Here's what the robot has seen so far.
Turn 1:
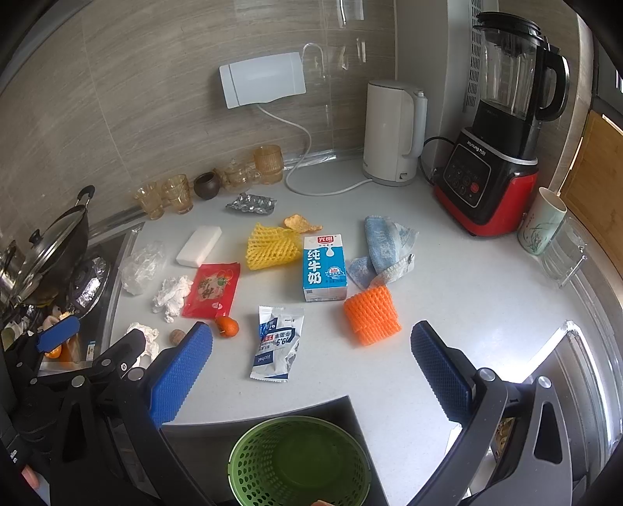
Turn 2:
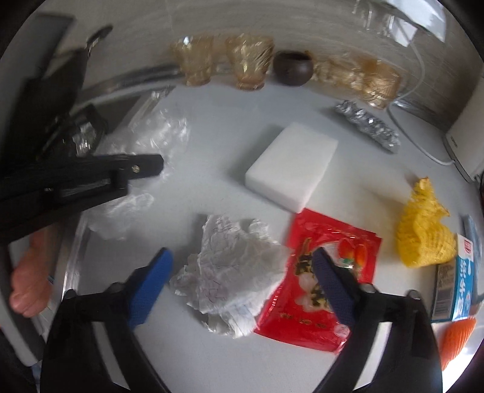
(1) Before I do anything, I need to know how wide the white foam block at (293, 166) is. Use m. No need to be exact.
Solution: Approximately 0.06 meters.
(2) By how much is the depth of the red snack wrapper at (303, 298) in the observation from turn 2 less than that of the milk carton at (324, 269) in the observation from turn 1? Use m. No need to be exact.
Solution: 0.23 meters.
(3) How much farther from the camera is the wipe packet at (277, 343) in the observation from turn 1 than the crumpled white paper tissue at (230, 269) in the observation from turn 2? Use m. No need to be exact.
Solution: 0.19 meters.
